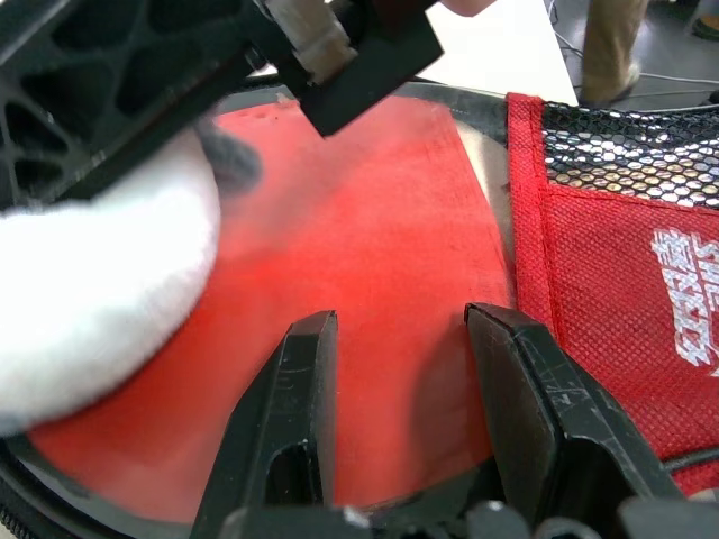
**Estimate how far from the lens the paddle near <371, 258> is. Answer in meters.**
0.120

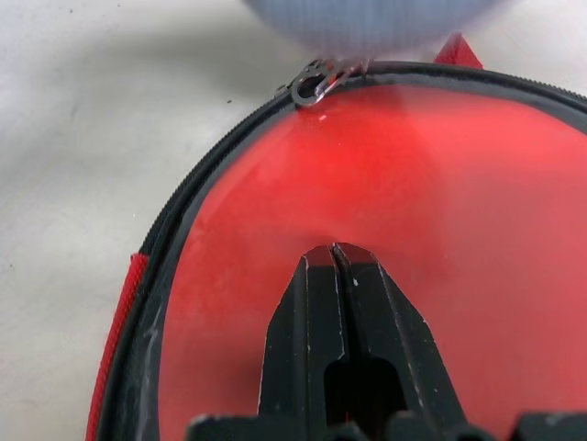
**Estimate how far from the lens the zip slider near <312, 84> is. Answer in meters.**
0.126

